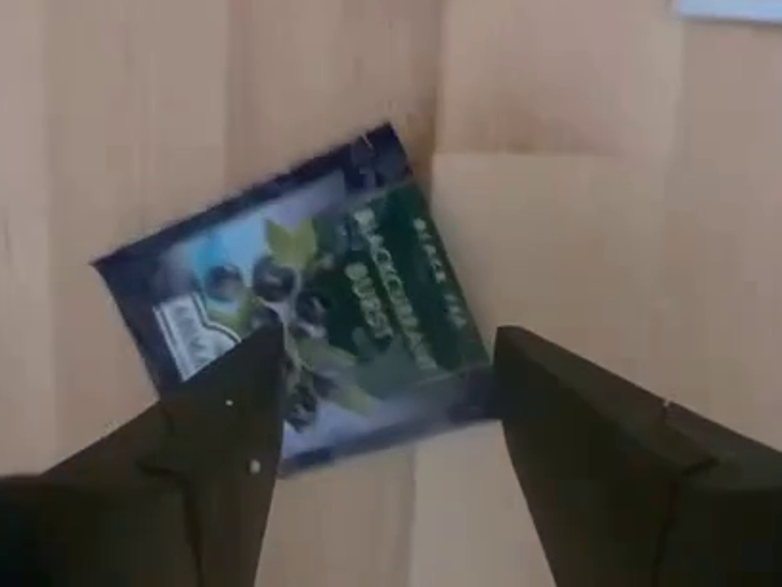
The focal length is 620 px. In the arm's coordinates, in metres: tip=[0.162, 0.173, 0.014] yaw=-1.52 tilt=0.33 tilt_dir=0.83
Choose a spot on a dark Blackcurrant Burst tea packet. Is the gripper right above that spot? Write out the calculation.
Dark Blackcurrant Burst tea packet: pixel (312, 255)
Going straight down, the gripper lands at: (414, 326)
Gap right in the picture ~ -0.021 m
Gap up in the picture ~ 0.014 m
Picture right, in the arm's axes = (cos(yaw), sin(yaw)) = (cos(-1.52), sin(-1.52)) = (0.051, -0.999)
Picture up, in the arm's axes = (-sin(yaw), cos(yaw)) = (0.999, 0.051)
Move = gap right * picture right + gap up * picture up = -0.021 * (0.051, -0.999) + 0.014 * (0.999, 0.051) = (0.013, 0.022) m
New position = tip + move = (0.162, 0.173) + (0.013, 0.022) = (0.175, 0.195) m
Length of the move = sqrt(0.013**2 + 0.022**2) = 0.026 m
Lined up (within 0.02 m)? 0.026 >= 0.02, so no
